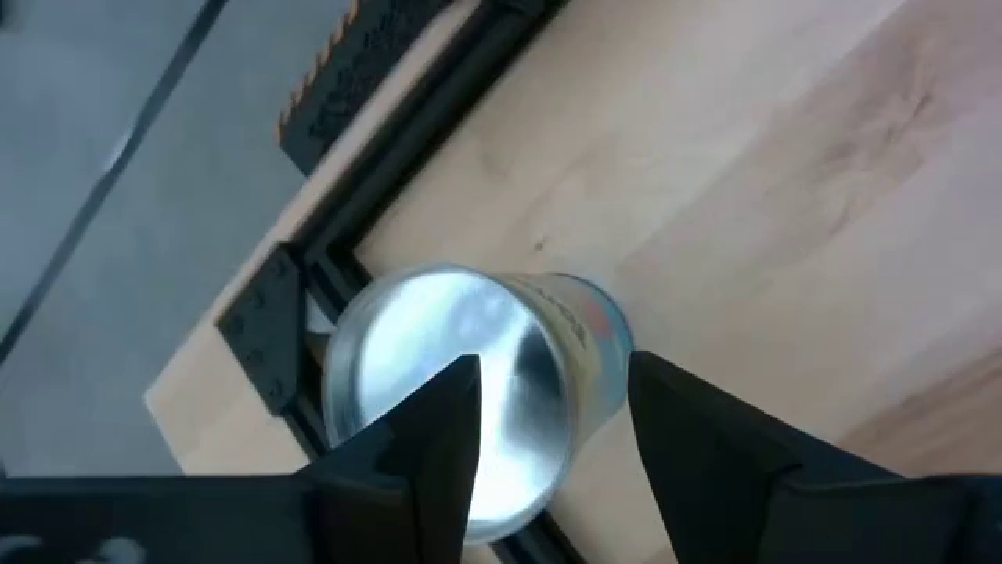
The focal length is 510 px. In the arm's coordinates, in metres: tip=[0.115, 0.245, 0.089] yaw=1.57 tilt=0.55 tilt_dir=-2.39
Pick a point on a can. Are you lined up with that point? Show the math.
Can: pixel (540, 323)
Where the gripper would land: (566, 370)
Error right in the image: about -0.006 m
Error up in the image: about 0.011 m
Image right, in the arm's axes = (cos(yaw), sin(yaw)) = (cos(1.57), sin(1.57)) = (0.001, 1.000)
Image up, in the arm's axes = (-sin(yaw), cos(yaw)) = (-1.000, 0.001)
Move = error right * image right + error up * image up = -0.006 * (0.001, 1.000) + 0.011 * (-1.000, 0.001) = (-0.011, -0.006) m
Target = tip + move = (0.115, 0.245) + (-0.011, -0.006) = (0.104, 0.239) m
Distance to move = sqrt((-0.011)^2 + (-0.006)^2) = 0.013 m
Lined up (within 0.02 m)? 0.013 < 0.02, so yes
